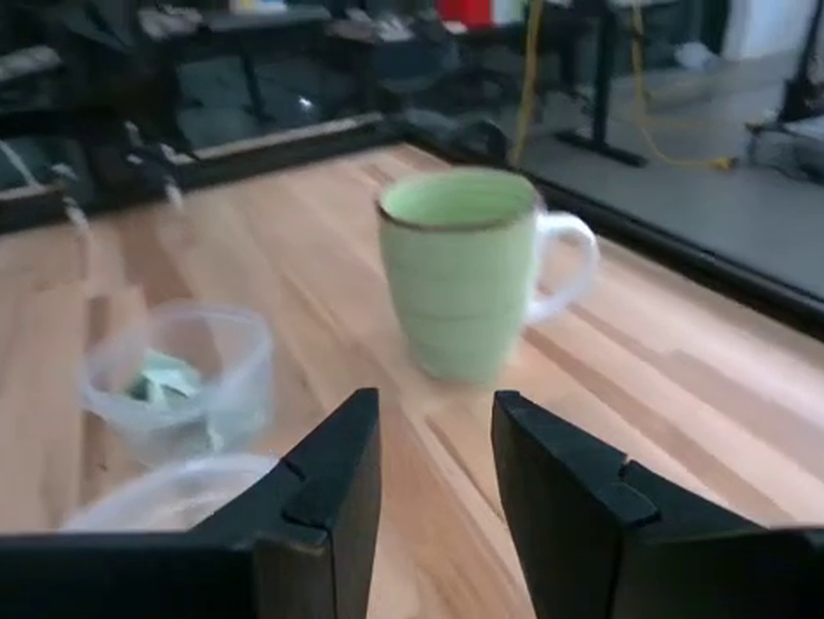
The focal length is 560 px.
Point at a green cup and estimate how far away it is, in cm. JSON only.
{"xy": [475, 306], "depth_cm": 30.1}
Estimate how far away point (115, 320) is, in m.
0.430
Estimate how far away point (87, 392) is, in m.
0.257
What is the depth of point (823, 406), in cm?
28.7
